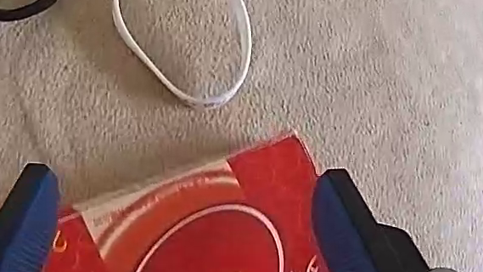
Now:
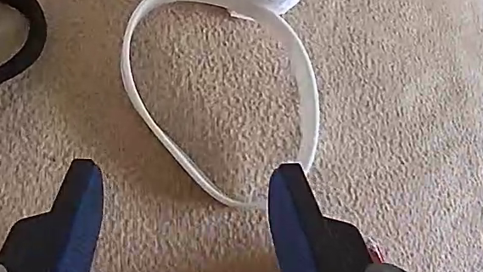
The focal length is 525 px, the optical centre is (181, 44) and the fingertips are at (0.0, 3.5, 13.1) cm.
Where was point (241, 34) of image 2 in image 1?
out of view
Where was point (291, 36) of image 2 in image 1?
out of view
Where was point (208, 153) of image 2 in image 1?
[174, 70]
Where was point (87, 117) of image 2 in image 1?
[88, 42]
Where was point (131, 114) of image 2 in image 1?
[120, 41]
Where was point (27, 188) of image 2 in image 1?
[47, 85]
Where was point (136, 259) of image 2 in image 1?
[122, 135]
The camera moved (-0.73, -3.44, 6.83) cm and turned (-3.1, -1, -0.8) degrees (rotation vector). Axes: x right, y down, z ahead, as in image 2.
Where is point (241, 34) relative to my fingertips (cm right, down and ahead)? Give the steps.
In image 1: out of view, so can't triangulate
Depth ≈ 18.3 cm
Right of the camera = (x − centre x) × depth / focal length = (241 − 181) × 18.3 / 525 = 2.1 cm
Down from the camera = (y − centre y) × depth / focal length = (34 − 44) × 18.3 / 525 = -0.3 cm
From the fingertips = (right, down, depth) − fingertips = (2.1, -0.3, 18.3) − (0.0, 3.5, 13.1) = (2.1, -3.8, 5.2) cm
Between the fingers? no
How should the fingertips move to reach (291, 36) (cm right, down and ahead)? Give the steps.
In image 1: out of view, so can't triangulate
Depth ≈ 16.9 cm
Right of the camera = (x − centre x) × depth / focal length = (291 − 181) × 16.9 / 525 = 3.5 cm
Down from the camera = (y − centre y) × depth / focal length = (36 − 44) × 16.9 / 525 = -0.3 cm
From the fingertips = (right, down, depth) − fingertips = (3.5, -0.3, 16.9) − (0.0, 3.5, 13.1) = (3.5, -3.8, 3.8) cm
Between the fingers? no
